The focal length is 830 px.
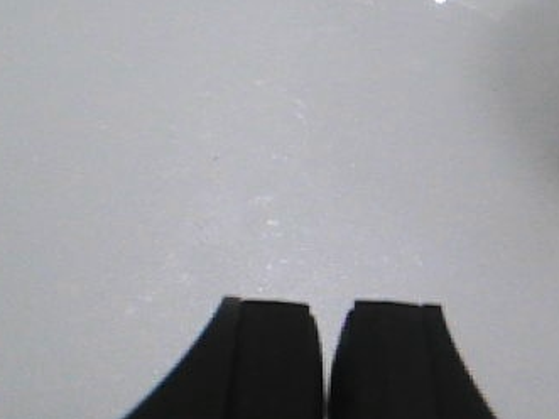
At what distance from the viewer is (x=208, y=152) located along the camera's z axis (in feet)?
1.456

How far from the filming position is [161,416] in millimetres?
86

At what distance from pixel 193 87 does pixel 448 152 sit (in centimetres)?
15.2

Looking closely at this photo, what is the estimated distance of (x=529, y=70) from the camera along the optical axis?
0.472 metres

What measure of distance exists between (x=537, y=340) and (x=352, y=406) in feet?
0.950

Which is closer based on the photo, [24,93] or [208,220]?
[208,220]

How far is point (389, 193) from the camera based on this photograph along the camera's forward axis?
41.8 centimetres

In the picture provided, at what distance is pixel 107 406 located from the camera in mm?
352

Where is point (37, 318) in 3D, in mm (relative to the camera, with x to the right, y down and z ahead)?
(-108, 49, 384)

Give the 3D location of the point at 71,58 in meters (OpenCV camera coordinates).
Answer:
(-0.124, -0.091, 0.503)

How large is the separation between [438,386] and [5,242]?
0.353m

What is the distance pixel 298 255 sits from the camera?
0.396m

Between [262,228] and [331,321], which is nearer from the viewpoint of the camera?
[331,321]

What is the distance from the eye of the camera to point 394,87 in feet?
1.543

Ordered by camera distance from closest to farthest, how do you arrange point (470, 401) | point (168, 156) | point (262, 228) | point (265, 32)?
point (470, 401), point (262, 228), point (168, 156), point (265, 32)

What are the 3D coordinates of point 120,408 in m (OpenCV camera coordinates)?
(-0.065, 0.082, 0.351)

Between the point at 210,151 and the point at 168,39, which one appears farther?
the point at 168,39

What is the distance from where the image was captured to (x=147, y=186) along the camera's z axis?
16.98 inches

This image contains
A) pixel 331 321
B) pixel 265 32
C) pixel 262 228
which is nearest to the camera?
pixel 331 321

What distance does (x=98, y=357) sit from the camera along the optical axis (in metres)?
0.369

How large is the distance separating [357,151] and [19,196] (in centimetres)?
17.5

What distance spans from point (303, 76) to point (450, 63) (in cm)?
8.7
